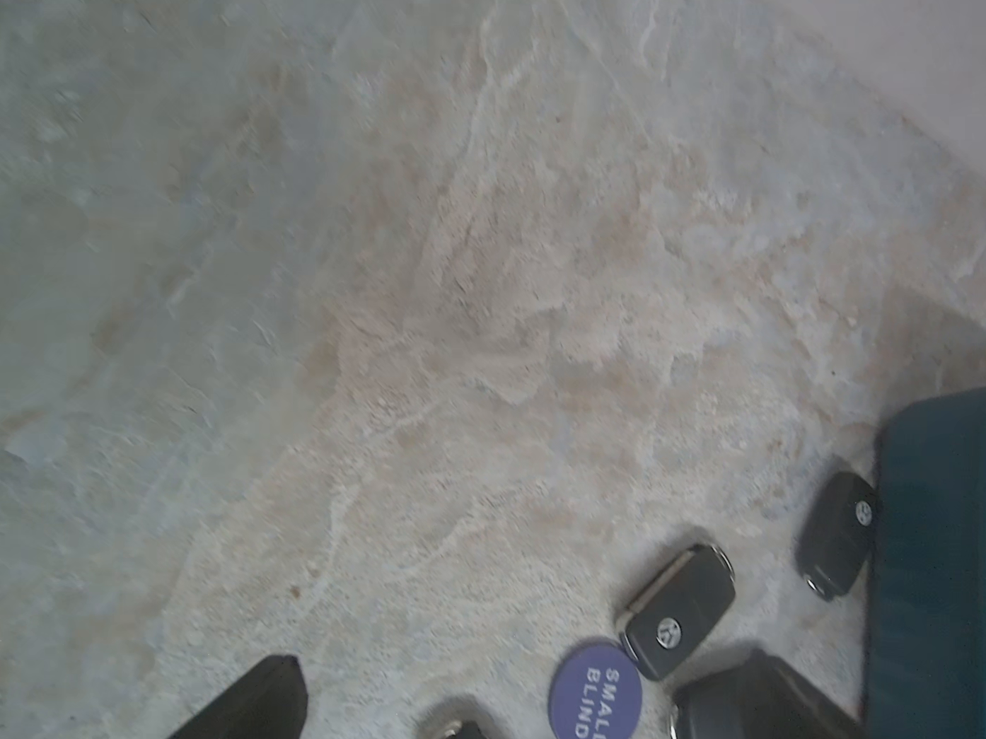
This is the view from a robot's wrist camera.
How far above or below the gripper's pointing line does the purple chip sit in the in-hand camera in inches?
=> 4.7 down
How far ahead along the tool axis is the purple chip from the TCP in inches?
=> 3.0
How far from the tips of my gripper is the car key at pixel x=676, y=610 in inches?
=> 6.0
